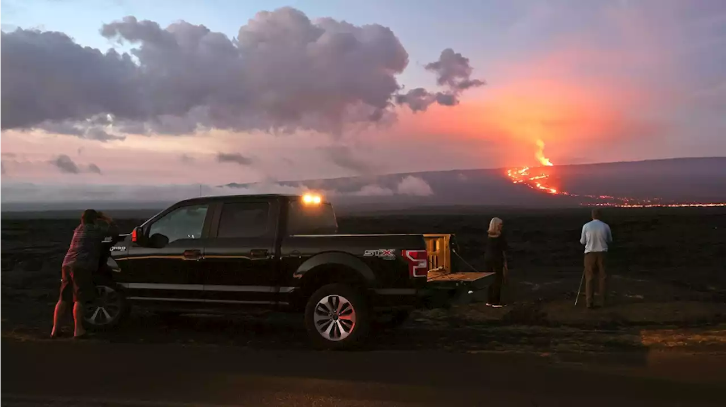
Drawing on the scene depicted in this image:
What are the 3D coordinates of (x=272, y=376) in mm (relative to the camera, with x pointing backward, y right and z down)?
(-6906, -972, 1858)

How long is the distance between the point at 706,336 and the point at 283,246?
6.07 m

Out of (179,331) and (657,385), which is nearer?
(657,385)

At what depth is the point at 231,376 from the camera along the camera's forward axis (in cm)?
692

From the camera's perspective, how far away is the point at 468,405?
226 inches

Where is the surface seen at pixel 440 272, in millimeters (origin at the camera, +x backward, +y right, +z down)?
(-9367, 1136, 1008)

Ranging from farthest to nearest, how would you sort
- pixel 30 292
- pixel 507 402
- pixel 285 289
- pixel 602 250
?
pixel 30 292 → pixel 602 250 → pixel 285 289 → pixel 507 402

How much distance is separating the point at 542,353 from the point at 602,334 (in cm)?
200

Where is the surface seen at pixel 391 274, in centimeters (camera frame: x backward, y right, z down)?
(-823, 36, 91)

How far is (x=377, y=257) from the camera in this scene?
827cm

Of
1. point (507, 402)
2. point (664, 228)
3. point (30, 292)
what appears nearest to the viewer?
point (507, 402)

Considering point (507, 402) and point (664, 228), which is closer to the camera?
point (507, 402)

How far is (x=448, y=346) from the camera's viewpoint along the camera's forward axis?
8680 mm

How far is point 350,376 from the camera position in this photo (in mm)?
6867

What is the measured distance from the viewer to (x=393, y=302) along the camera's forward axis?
824cm

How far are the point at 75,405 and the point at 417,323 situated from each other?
6.12 meters

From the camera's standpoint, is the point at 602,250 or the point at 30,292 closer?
the point at 602,250

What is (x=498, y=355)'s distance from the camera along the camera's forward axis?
26.1 feet

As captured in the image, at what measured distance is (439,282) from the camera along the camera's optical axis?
8383 millimetres

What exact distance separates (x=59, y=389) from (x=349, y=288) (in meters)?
3.54

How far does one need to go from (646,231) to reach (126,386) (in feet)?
205

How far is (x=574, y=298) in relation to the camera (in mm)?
13578

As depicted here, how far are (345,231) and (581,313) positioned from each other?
451cm
